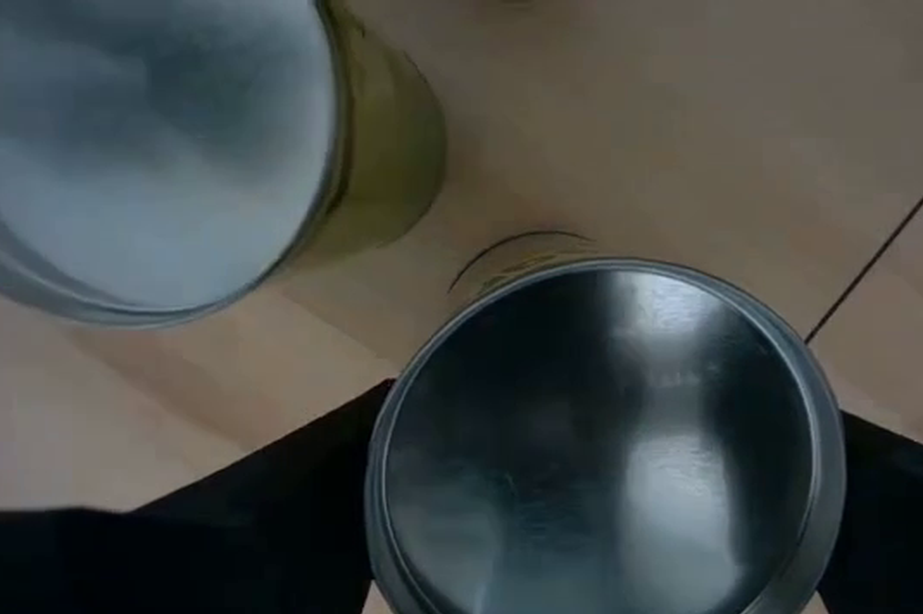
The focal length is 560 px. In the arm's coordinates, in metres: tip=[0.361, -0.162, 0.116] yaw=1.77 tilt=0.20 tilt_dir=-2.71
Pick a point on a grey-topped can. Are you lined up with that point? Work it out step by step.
Grey-topped can: pixel (602, 449)
Where the gripper would land: (597, 413)
Error right in the picture ≈ 0.000 m
Error up in the picture ≈ 0.003 m
Picture right, in the arm's axes = (cos(yaw), sin(yaw)) = (cos(1.77), sin(1.77)) = (-0.198, 0.980)
Picture up, in the arm's axes = (-sin(yaw), cos(yaw)) = (-0.980, -0.198)
Move = error right × picture right + error up × picture up = 0.000 × (-0.198, 0.980) + 0.003 × (-0.980, -0.198) = (-0.003, -0.001) m
Target = tip + move = (0.361, -0.162) + (-0.003, -0.001) = (0.358, -0.163) m
Distance to move = √((-0.003)² + (-0.001)²) = 0.003 m
Lined up (within 0.02 m)? 0.003 < 0.02, so yes
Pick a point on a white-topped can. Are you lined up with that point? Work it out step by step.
White-topped can: pixel (145, 138)
Where the gripper would land: (597, 413)
Error right in the picture ≈ -0.068 m
Error up in the picture ≈ 0.049 m
Picture right, in the arm's axes = (cos(yaw), sin(yaw)) = (cos(1.77), sin(1.77)) = (-0.198, 0.980)
Picture up, in the arm's axes = (-sin(yaw), cos(yaw)) = (-0.980, -0.198)
Move = error right × picture right + error up × picture up = -0.068 × (-0.198, 0.980) + 0.049 × (-0.980, -0.198) = (-0.035, -0.076) m
Target = tip + move = (0.361, -0.162) + (-0.035, -0.076) = (0.326, -0.238) m
Distance to move = √((-0.035)² + (-0.076)²) = 0.084 m
Lined up (within 0.02 m)? 0.084 ≥ 0.02, so no
